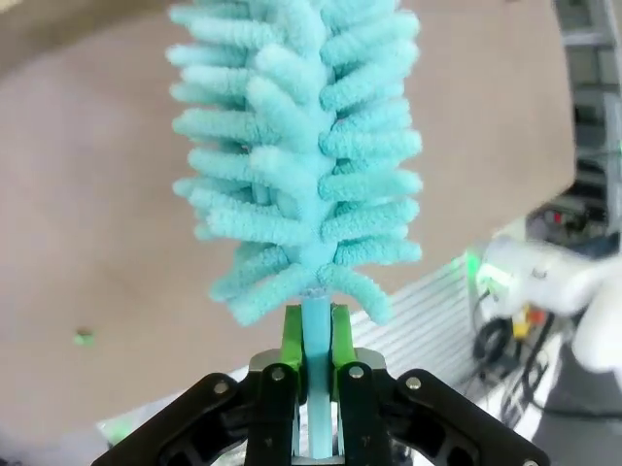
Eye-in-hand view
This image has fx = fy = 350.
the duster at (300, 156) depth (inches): 3
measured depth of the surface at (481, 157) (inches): 20
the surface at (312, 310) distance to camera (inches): 4
